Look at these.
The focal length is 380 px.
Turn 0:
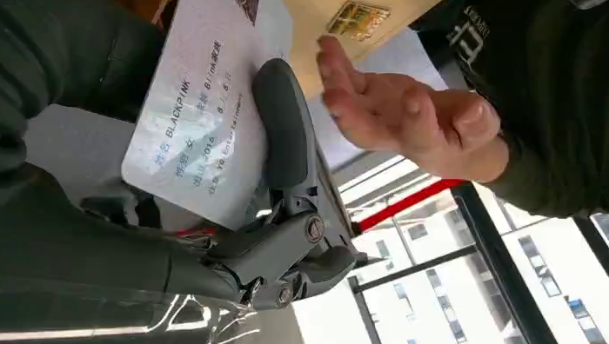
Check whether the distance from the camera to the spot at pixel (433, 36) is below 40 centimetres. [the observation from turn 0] no
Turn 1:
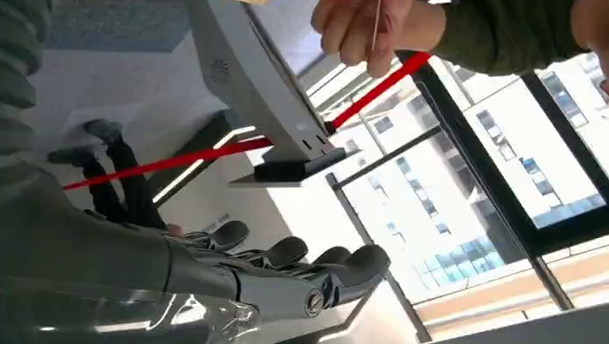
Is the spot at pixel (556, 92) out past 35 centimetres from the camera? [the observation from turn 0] yes
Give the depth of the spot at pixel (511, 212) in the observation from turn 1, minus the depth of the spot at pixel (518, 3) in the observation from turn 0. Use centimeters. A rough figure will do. 257
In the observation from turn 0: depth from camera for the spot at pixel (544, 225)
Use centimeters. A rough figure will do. 302
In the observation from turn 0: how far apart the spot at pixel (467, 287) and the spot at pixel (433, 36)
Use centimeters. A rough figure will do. 298
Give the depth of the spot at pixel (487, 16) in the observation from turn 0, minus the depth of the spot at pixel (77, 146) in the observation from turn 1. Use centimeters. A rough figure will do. -170
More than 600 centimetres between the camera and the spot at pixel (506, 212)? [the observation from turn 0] no
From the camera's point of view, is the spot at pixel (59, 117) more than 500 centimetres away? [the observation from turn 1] no
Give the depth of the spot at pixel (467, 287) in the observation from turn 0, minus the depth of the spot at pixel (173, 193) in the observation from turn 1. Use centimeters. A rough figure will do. -59
